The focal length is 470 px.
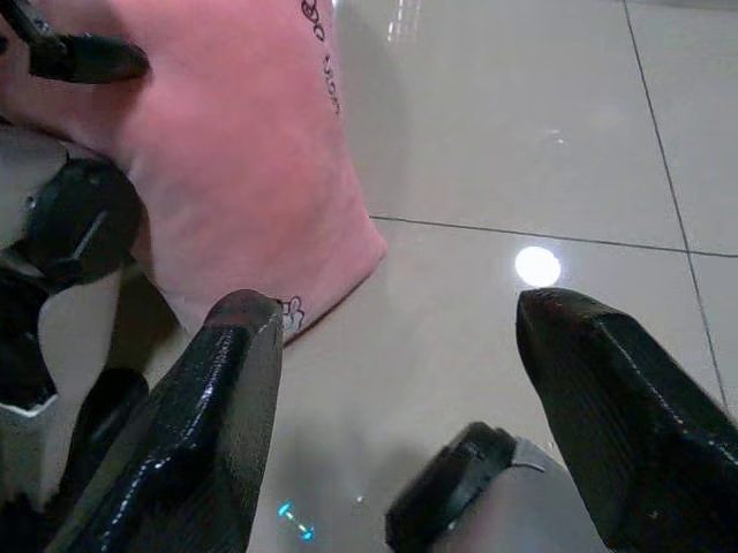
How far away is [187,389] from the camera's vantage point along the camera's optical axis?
0.206 ft

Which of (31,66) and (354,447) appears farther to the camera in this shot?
(354,447)

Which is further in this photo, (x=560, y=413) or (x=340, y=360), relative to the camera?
(x=340, y=360)

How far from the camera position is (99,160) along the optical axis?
12.16 inches

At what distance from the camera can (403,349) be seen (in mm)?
540

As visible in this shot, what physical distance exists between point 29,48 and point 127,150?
0.261 feet

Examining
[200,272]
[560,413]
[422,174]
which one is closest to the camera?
[560,413]

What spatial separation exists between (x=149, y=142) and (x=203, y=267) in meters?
0.117

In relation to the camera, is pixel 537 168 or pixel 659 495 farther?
pixel 537 168

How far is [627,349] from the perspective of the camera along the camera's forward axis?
0.068 meters

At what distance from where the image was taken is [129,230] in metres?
0.345

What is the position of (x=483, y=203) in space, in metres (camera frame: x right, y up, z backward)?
(0.154, 0.094, -0.628)

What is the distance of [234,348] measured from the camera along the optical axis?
0.228 feet

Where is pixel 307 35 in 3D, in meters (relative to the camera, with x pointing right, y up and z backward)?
(-0.045, 0.174, -0.340)

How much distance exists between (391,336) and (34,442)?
1.135 ft

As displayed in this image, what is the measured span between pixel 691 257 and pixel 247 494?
0.690 meters

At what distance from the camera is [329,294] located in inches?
20.67

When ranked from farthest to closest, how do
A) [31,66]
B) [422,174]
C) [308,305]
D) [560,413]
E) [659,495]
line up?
[422,174] → [308,305] → [31,66] → [560,413] → [659,495]

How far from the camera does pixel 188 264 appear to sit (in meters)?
0.383

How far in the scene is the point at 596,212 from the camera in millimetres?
629

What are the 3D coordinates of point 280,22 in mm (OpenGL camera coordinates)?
(-60, 171, -317)

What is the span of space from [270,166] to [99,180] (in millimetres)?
115

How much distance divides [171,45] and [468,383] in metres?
0.427
